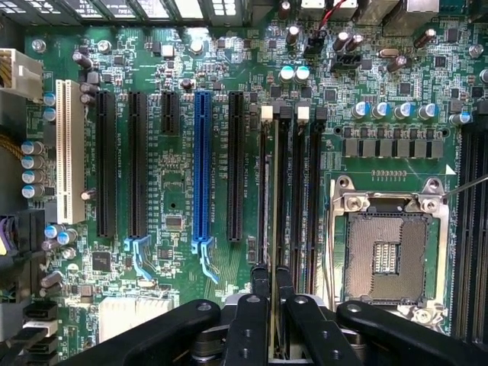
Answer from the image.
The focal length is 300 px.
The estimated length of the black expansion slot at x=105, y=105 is 0.089 m.
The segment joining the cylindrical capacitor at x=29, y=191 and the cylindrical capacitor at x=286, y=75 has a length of 0.172 m.
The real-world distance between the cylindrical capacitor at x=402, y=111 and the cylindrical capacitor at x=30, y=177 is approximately 0.230 m.
